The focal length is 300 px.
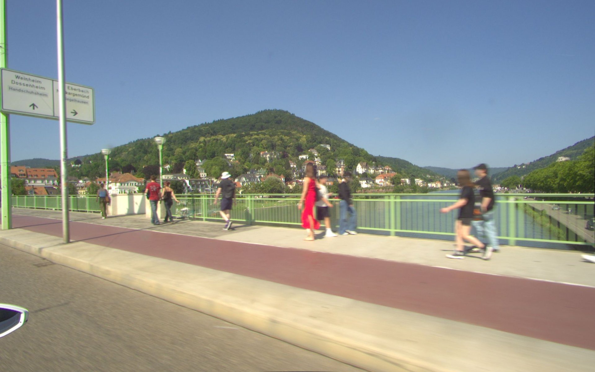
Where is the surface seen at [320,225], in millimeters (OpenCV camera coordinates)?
(559, 803, 7413)

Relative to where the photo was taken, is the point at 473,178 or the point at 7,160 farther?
the point at 7,160

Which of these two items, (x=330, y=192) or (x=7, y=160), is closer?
(x=330, y=192)

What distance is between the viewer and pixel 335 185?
8094mm

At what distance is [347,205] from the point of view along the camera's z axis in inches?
313

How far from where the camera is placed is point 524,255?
5.63 metres

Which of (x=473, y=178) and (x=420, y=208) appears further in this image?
(x=420, y=208)

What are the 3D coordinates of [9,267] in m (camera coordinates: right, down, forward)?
(-5.99, 1.52, 6.32)

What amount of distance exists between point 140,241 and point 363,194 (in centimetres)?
595

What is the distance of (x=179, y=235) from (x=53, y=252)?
9.22 feet

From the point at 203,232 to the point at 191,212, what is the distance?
3991 millimetres

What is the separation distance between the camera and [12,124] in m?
11.7

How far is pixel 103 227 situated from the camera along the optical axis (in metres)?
10.9

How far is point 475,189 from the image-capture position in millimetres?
5156

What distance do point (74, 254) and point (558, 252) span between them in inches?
391

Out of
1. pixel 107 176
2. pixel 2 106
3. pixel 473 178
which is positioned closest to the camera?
pixel 473 178

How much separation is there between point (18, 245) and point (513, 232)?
1264 cm

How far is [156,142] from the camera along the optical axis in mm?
13369

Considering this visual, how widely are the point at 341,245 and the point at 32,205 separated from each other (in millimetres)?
29277

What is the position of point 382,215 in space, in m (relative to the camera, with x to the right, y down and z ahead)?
(2.22, 0.61, 7.95)

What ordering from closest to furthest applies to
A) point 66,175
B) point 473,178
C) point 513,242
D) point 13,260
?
1. point 473,178
2. point 513,242
3. point 13,260
4. point 66,175

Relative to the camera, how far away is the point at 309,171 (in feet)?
24.4

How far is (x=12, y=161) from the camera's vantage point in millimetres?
11717
